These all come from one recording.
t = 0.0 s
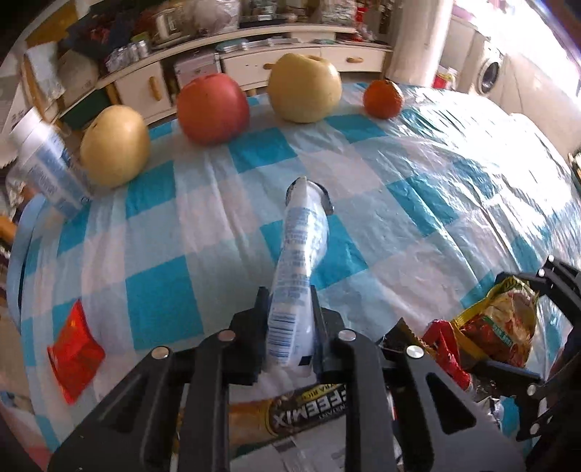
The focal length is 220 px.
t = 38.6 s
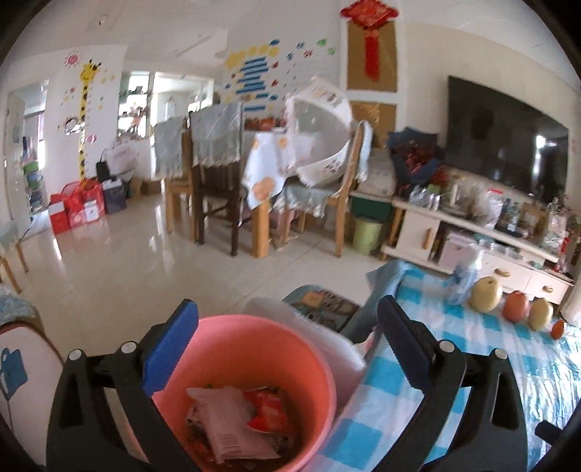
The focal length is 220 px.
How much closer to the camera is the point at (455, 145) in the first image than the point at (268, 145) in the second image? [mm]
938mm
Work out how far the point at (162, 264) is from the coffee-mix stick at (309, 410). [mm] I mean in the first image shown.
~130mm
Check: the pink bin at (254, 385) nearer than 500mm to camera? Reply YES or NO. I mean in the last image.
YES
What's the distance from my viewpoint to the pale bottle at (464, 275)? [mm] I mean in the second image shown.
~344mm
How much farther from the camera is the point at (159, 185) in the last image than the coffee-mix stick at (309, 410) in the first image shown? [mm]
2895mm
